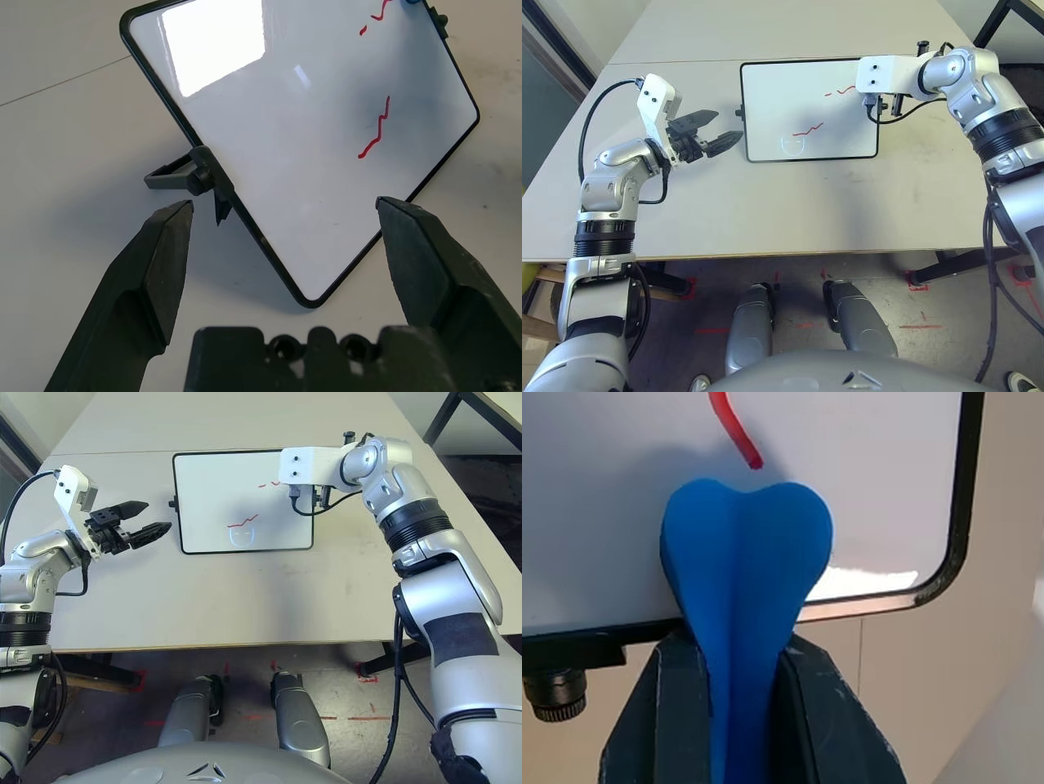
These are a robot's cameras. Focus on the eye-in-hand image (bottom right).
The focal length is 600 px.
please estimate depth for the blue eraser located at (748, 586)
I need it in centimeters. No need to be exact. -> 11
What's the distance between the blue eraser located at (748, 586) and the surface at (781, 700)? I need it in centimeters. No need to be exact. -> 2
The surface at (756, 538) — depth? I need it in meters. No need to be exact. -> 0.11
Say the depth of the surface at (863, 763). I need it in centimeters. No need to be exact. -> 9
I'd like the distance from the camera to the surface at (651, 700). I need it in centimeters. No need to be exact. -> 9
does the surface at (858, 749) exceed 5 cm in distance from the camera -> Yes
